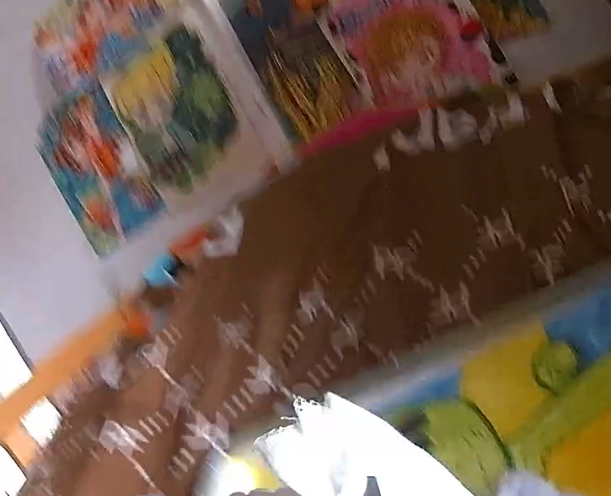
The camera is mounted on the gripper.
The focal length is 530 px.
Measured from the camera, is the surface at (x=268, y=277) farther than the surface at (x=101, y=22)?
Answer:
no
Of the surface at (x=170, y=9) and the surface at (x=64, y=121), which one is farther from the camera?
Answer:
the surface at (x=64, y=121)
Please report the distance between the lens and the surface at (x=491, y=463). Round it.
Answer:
roughly 28 cm
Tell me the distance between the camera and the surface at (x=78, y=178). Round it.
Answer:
roughly 118 cm
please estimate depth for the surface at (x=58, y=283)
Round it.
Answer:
roughly 130 cm
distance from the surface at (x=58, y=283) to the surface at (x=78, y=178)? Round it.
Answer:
roughly 30 cm
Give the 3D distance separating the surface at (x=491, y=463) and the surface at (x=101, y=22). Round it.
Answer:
roughly 116 cm
